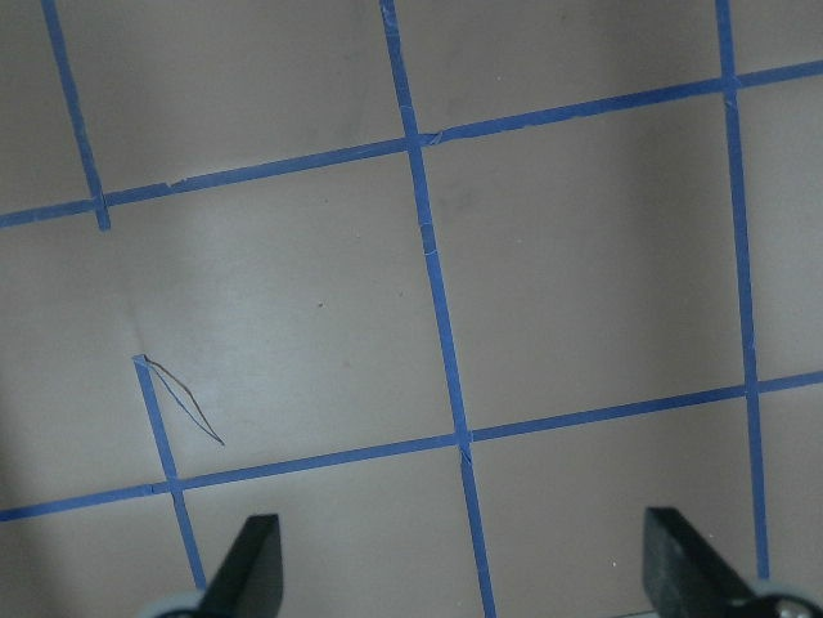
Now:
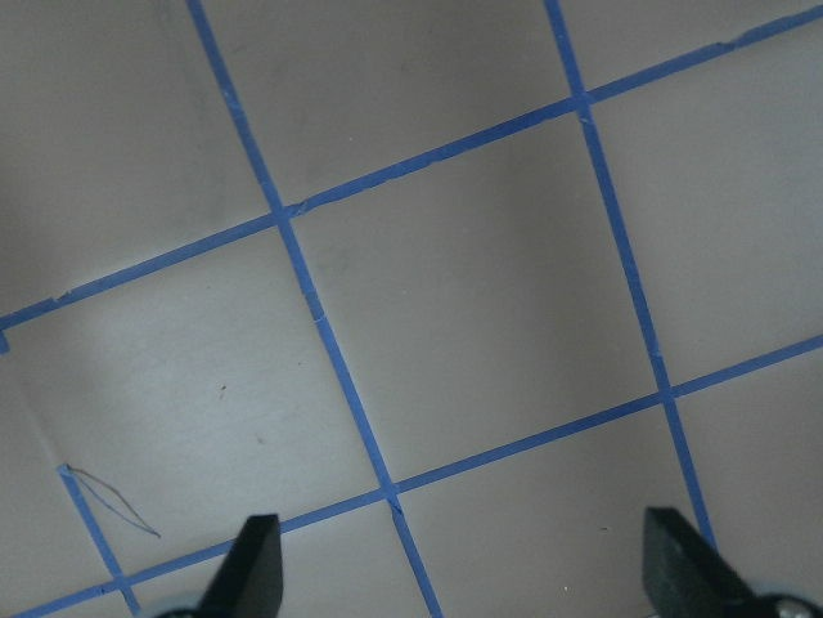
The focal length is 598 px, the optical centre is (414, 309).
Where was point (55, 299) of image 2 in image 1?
[169, 184]
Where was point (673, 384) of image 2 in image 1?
[760, 379]
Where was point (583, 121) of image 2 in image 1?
[727, 104]
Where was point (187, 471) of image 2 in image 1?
[265, 383]
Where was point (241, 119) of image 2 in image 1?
[395, 38]
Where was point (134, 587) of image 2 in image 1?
[186, 492]
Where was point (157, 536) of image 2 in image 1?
[220, 443]
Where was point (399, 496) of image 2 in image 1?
[471, 444]
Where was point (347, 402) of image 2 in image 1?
[439, 341]
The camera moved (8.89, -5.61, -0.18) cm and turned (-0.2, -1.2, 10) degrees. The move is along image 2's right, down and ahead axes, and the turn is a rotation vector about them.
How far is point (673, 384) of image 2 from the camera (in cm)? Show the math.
Same point in image 1: (760, 379)
Lens distortion: small
With the camera's turn undone = (760, 379) rotated by (0.2, 1.2, -10) degrees = (784, 315)
Disparity in x = 784 - 673 = 111 px
Pixels from centre = 784 - 414 = 370 px
Depth = (focal length * move right - pixels from centre * move ahead) / disparity = (598 * 8.89 - 370 * (-0.18)) / 111 = (5316.22 - (-66.6)) / 111 = 5382.82 / 111 = 48.5 cm
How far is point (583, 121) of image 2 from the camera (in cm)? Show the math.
Same point in image 1: (727, 104)
Lens distortion: small
With the camera's turn undone = (727, 104) rotated by (0.2, 1.2, -10) degrees = (702, 47)
Disparity in x = 702 - 583 = 119 px
Pixels from centre = 702 - 414 = 288 px
Depth = (focal length * move right - pixels from centre * move ahead) / disparity = (598 * 8.89 - 288 * (-0.18)) / 119 = (5316.22 - (-51.84)) / 119 = 5368.06 / 119 = 45.1 cm
